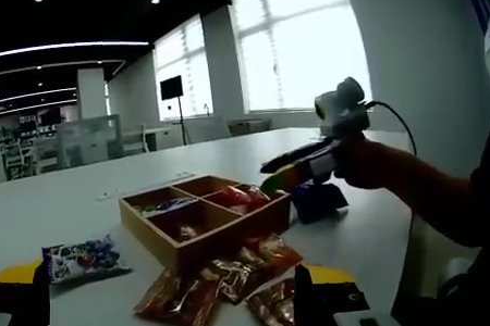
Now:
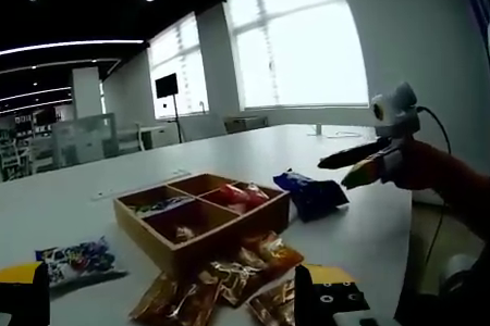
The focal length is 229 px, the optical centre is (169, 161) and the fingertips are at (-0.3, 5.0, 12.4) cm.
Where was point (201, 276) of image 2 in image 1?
[203, 273]
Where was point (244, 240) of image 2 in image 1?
[245, 240]
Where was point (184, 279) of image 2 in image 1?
[186, 276]
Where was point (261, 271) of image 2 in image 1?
[261, 269]
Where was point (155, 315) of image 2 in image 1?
[158, 309]
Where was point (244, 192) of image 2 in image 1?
[246, 194]
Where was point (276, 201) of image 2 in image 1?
[276, 203]
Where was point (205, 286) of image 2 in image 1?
[206, 282]
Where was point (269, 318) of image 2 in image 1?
[267, 315]
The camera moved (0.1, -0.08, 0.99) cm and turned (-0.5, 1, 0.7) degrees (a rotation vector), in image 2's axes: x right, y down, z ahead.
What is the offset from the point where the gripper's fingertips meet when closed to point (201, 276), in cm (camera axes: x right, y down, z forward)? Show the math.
In image 1: (203, 273)
Lens distortion: too large to triangulate
Depth by eye: about 20.5 cm
Right of the camera: about 3.3 cm
Down from the camera: about 11.4 cm
Offset = (right, down, depth) - fingertips = (3.3, 11.4, 20.5) - (-0.3, 5.0, 12.4) = (3.6, 6.4, 8.1) cm
Between the fingers? no
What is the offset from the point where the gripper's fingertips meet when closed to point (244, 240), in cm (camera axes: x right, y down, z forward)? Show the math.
In image 1: (245, 240)
Lens distortion: small
Corrected for the turn = (245, 240) rotated by (0.5, -1, -0.7) degrees = (241, 236)
Shift in y = 236 - 240 = -4 px, too small to triangulate
Depth by eye: about 24.5 cm
Right of the camera: about 8.8 cm
Down from the camera: about 9.2 cm
Offset = (right, down, depth) - fingertips = (8.8, 9.2, 24.5) - (-0.3, 5.0, 12.4) = (9.1, 4.2, 12.1) cm
Between the fingers? no
